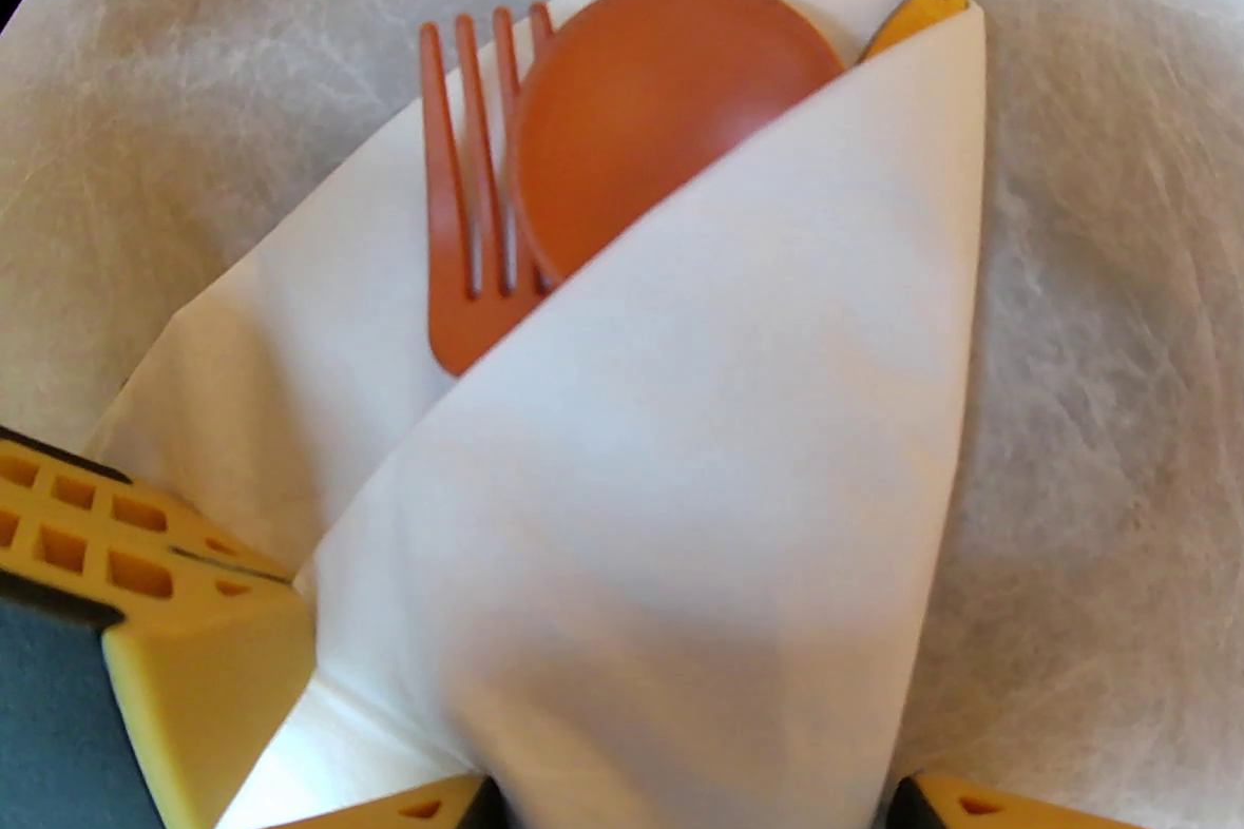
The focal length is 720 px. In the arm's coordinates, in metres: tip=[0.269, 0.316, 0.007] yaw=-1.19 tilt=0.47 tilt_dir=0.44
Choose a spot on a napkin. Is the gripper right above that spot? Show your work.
Napkin: at (626, 571)
Where the gripper would land: (701, 796)
Error right in the image ≈ -0.009 m
Error up in the image ≈ 0.034 m
Image right, in the arm's axes = (cos(yaw), sin(yaw)) = (cos(-1.19), sin(-1.19)) = (0.372, -0.928)
Image up, in the arm's axes = (-sin(yaw), cos(yaw)) = (0.928, 0.372)
Move = error right * image right + error up * image up = -0.009 * (0.372, -0.928) + 0.034 * (0.928, 0.372) = (0.028, 0.021) m
Goal = tip + move = (0.269, 0.316) + (0.028, 0.021) = (0.297, 0.337) m
Length of the move = sqrt(0.028^2 + 0.021^2) = 0.035 m
Lined up (within 0.02 m)? 0.035 >= 0.02, so no
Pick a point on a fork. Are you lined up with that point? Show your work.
Fork: at (485, 283)
Where the gripper would land: (701, 796)
Error right in the image ≈ -0.027 m
Error up in the image ≈ 0.069 m
Image right, in the arm's axes = (cos(yaw), sin(yaw)) = (cos(-1.19), sin(-1.19)) = (0.372, -0.928)
Image up, in the arm's axes = (-sin(yaw), cos(yaw)) = (0.928, 0.372)
Move = error right * image right + error up * image up = -0.027 * (0.372, -0.928) + 0.069 * (0.928, 0.372) = (0.054, 0.051) m
Goal = tip + move = (0.269, 0.316) + (0.054, 0.051) = (0.323, 0.367) m
Length of the move = sqrt(0.054^2 + 0.051^2) = 0.074 m
Lined up (within 0.02 m)? 0.074 >= 0.02, so no
